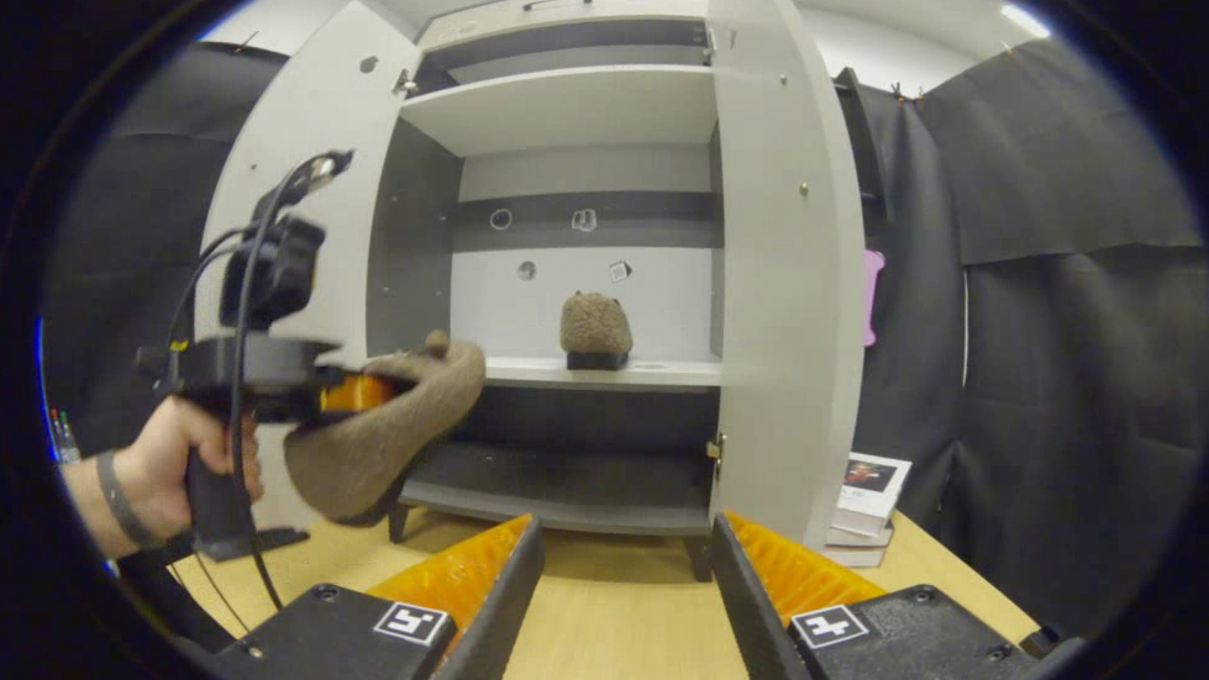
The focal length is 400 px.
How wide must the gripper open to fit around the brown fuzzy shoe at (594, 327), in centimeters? approximately 6.8 cm
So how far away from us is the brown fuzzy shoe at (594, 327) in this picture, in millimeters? approximately 382 mm
